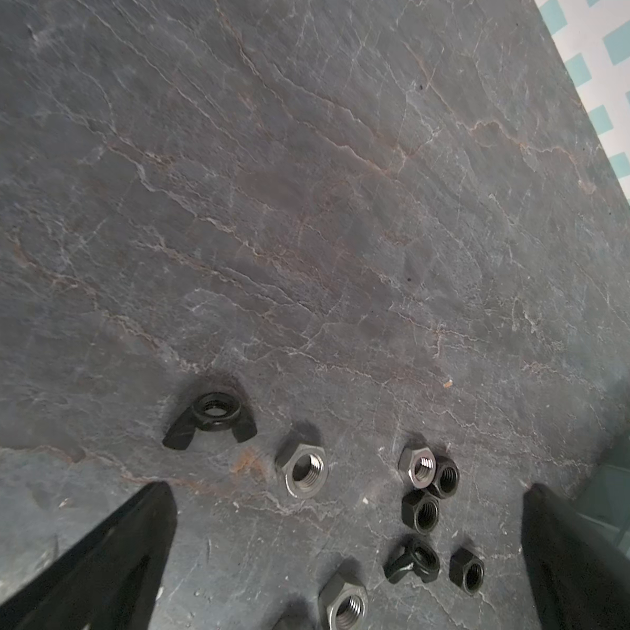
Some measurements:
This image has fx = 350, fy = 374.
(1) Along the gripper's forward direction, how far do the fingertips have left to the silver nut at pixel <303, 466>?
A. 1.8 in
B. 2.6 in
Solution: B. 2.6 in
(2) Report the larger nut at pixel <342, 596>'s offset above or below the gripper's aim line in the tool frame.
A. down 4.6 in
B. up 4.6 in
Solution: A. down 4.6 in
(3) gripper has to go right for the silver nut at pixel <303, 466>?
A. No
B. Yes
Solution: A. No
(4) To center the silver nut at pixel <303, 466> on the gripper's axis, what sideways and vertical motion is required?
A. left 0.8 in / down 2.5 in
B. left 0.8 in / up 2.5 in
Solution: A. left 0.8 in / down 2.5 in
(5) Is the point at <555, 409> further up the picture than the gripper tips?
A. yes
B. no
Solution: A. yes
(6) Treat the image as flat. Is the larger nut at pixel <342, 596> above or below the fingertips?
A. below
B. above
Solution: A. below
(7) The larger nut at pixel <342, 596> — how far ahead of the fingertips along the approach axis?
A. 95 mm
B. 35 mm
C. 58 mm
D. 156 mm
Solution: B. 35 mm
